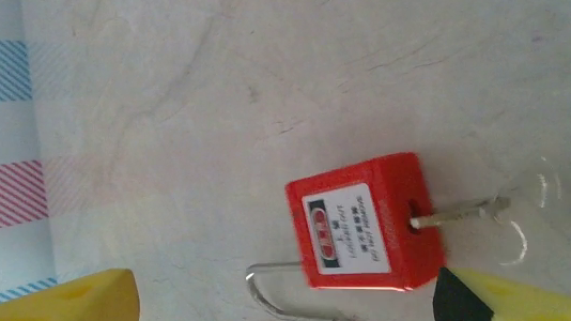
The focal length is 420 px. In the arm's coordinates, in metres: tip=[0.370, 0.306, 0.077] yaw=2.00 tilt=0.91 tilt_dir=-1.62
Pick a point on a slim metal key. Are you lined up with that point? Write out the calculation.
Slim metal key: at (458, 216)
Going straight down, the gripper lands at: (401, 242)
Error right in the image ~ 0.008 m
Error up in the image ~ 0.006 m
Image right, in the arm's axes = (cos(yaw), sin(yaw)) = (cos(2.00), sin(2.00)) = (-0.416, 0.909)
Image up, in the arm's axes = (-sin(yaw), cos(yaw)) = (-0.909, -0.416)
Move = error right * image right + error up * image up = 0.008 * (-0.416, 0.909) + 0.006 * (-0.909, -0.416) = (-0.009, 0.005) m
Goal = tip + move = (0.370, 0.306) + (-0.009, 0.005) = (0.361, 0.311) m
Length of the move = sqrt((-0.009)**2 + 0.005**2) = 0.010 m
Lined up (within 0.02 m)? 0.010 < 0.02, so yes
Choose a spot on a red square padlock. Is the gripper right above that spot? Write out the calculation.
Red square padlock: at (365, 220)
Going straight down, the gripper lands at: (401, 242)
Error right in the image ~ -0.012 m
Error up in the image ~ 0.005 m
Image right, in the arm's axes = (cos(yaw), sin(yaw)) = (cos(2.00), sin(2.00)) = (-0.416, 0.909)
Image up, in the arm's axes = (-sin(yaw), cos(yaw)) = (-0.909, -0.416)
Move = error right * image right + error up * image up = -0.012 * (-0.416, 0.909) + 0.005 * (-0.909, -0.416) = (0.000, -0.013) m
Goal = tip + move = (0.370, 0.306) + (0.000, -0.013) = (0.370, 0.293) m
Length of the move = sqrt(0.000**2 + (-0.013)**2) = 0.013 m
Lined up (within 0.02 m)? 0.013 < 0.02, so yes
